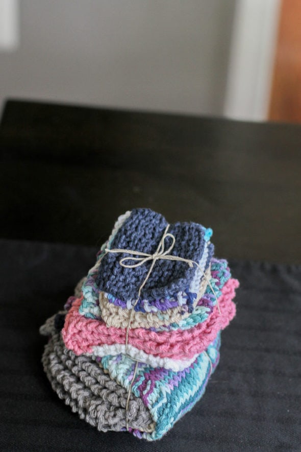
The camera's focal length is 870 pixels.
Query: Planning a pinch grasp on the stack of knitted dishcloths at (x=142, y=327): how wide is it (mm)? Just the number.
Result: 142
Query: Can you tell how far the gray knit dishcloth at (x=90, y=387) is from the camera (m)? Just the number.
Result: 0.783
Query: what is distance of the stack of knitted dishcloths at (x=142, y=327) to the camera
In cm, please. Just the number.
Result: 75.8
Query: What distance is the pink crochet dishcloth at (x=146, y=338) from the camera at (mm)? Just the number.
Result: 755
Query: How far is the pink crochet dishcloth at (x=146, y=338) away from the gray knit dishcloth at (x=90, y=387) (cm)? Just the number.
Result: 7.5
